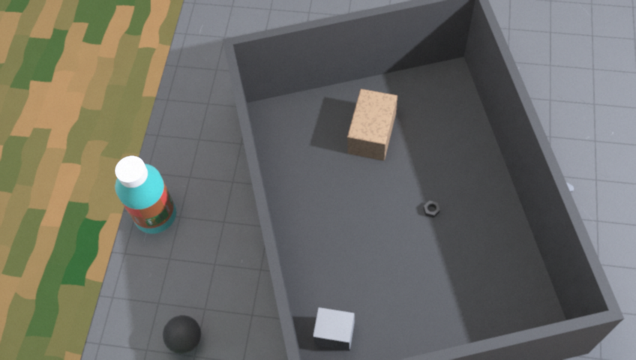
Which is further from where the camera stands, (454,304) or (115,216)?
(115,216)

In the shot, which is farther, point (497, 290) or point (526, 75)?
point (526, 75)

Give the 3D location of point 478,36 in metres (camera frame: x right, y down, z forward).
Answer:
(0.187, -0.167, 0.884)

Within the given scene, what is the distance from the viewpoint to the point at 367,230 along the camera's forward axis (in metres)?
0.858

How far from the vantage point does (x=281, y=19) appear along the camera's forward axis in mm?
1008

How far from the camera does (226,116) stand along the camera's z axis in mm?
942

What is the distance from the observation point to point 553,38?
3.192 ft

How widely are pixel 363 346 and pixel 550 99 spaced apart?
385mm

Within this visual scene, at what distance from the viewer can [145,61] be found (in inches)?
79.61

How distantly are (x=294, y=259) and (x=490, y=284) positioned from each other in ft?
0.705

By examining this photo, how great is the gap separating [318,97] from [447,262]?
0.862 feet

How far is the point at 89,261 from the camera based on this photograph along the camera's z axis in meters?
1.763

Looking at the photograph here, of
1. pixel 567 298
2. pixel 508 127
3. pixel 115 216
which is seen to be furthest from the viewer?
pixel 115 216

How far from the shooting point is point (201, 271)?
0.848 meters

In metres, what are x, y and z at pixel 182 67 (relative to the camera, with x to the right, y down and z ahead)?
(-0.174, -0.145, 0.980)

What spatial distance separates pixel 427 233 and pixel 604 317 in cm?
22.7

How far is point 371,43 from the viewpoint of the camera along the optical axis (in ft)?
2.943

